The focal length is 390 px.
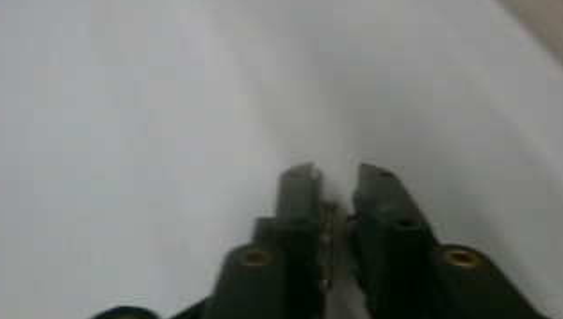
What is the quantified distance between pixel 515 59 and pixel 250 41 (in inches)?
3.74

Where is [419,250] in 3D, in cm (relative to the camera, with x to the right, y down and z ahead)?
(2.5, 1.7, 6.9)

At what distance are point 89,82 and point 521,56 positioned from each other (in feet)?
0.502

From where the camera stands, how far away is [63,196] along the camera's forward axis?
0.121m

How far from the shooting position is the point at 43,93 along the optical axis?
0.461 feet

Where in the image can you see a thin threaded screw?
(328, 252)

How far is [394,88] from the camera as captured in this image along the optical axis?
5.19 inches

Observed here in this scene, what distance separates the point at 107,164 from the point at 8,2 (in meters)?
0.095

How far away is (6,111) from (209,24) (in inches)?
3.05

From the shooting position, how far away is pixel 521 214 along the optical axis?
0.108 m

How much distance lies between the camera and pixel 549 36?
138 millimetres

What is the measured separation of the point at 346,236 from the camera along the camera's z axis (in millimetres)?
92

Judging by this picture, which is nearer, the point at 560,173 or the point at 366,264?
the point at 366,264

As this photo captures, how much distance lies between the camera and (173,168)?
0.123m

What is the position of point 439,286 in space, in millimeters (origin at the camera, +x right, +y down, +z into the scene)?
(26, 21, 62)

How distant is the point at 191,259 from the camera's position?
10.8 cm

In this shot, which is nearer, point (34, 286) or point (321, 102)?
point (34, 286)

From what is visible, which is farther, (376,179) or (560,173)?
(560,173)
